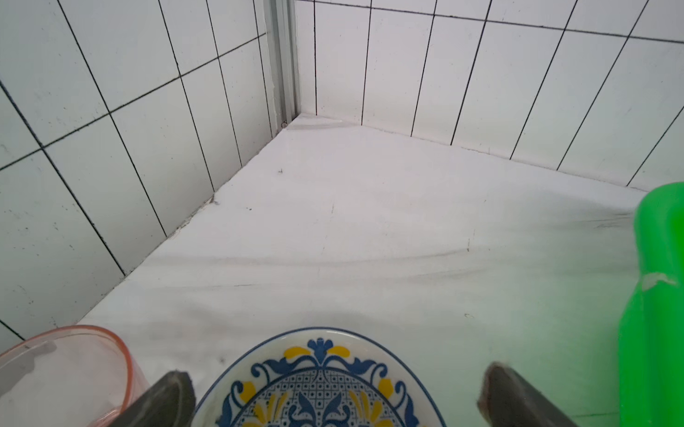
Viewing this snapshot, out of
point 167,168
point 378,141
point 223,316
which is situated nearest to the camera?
point 223,316

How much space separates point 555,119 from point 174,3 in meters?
0.428

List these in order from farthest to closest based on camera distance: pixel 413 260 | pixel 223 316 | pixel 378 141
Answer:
1. pixel 378 141
2. pixel 413 260
3. pixel 223 316

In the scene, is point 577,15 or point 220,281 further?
point 577,15

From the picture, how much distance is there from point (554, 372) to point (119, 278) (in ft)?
1.238

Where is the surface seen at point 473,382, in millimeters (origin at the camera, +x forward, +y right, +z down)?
(213, 85, 103)

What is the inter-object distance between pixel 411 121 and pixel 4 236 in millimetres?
425

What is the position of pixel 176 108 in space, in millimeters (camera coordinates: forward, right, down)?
(335, -187, -112)

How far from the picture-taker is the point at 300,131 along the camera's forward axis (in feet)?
1.435

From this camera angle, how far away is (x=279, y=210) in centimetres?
31.7

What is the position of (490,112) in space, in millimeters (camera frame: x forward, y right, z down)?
(374, 174, -112)

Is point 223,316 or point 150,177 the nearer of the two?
point 223,316

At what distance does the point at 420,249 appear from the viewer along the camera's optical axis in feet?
0.949

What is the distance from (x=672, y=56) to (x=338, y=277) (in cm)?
36.1

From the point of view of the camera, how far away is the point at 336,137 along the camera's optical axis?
428mm

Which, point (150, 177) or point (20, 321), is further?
point (150, 177)

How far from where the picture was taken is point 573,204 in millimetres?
351

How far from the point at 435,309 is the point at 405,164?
0.187 meters

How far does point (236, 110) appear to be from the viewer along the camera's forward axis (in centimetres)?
41.5

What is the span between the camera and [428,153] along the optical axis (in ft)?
1.341

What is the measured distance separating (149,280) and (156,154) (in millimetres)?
144

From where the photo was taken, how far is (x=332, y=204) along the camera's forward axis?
326 millimetres

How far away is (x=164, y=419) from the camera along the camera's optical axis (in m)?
0.086
